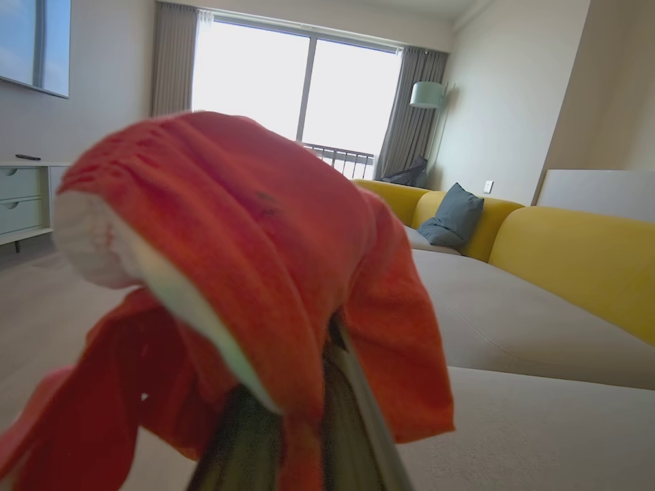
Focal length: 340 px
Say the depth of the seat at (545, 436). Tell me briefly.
Roughly 0.44 m from the viewpoint.
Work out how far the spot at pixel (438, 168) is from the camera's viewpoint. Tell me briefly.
The depth is 3.15 m.
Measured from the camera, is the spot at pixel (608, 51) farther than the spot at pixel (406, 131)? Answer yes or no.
no
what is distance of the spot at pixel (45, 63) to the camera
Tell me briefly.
The camera is 1.77 m from the spot at pixel (45, 63).
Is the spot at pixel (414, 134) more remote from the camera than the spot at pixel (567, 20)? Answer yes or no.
yes
